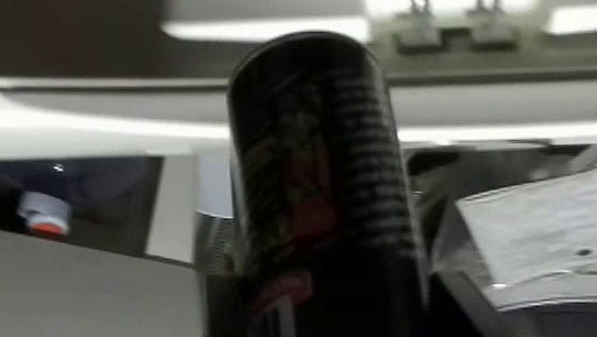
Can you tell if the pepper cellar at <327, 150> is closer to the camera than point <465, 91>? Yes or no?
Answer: yes
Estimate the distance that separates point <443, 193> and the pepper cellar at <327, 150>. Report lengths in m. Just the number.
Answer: 1.145
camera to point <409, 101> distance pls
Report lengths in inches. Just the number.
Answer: 12.9
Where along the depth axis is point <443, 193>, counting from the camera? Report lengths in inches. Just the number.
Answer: 51.2
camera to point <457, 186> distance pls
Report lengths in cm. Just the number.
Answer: 126.9
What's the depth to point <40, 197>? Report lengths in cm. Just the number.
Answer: 111.7
